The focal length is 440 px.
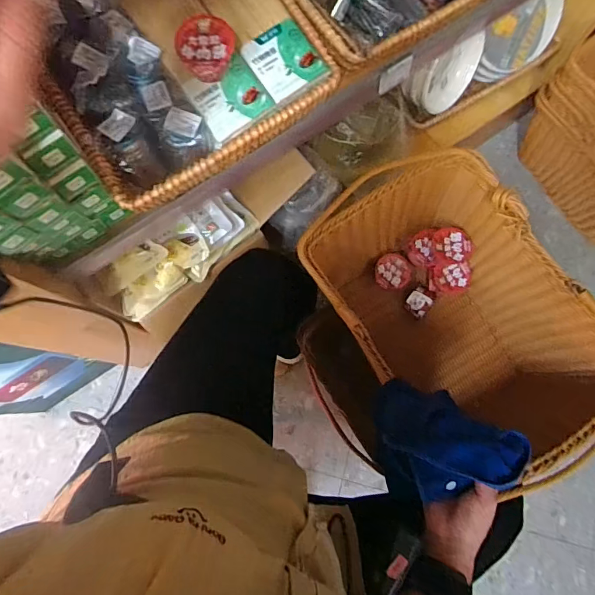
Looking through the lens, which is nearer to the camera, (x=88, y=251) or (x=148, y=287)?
(x=88, y=251)

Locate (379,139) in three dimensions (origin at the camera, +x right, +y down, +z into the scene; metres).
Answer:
(0.169, -0.326, 0.909)

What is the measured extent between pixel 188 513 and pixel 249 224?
0.64 m

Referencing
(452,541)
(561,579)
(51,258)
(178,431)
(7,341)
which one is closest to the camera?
(452,541)

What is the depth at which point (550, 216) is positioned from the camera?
4.010 feet

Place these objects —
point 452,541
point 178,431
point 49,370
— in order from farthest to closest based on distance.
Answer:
point 49,370 → point 178,431 → point 452,541

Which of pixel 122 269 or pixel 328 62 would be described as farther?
pixel 122 269

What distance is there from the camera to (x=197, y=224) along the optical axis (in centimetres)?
78.7

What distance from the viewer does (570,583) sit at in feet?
3.27

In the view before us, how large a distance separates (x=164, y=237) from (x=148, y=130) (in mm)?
237

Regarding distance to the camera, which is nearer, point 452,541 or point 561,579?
point 452,541

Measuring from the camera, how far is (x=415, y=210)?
32.28 inches

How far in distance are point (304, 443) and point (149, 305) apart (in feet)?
1.74

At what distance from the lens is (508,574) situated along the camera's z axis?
1.00m

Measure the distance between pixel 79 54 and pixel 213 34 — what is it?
17.9 centimetres

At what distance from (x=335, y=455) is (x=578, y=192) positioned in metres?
0.94

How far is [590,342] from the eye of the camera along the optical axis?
69.2 cm

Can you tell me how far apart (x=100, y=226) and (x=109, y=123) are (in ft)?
0.45

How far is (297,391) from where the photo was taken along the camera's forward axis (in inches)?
43.39

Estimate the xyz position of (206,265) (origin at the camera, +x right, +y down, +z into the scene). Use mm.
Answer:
(-169, -60, 821)

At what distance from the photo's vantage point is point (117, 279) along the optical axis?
2.423 ft

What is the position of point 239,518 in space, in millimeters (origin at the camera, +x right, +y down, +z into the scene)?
(-51, 194, 385)

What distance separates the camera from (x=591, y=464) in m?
1.07
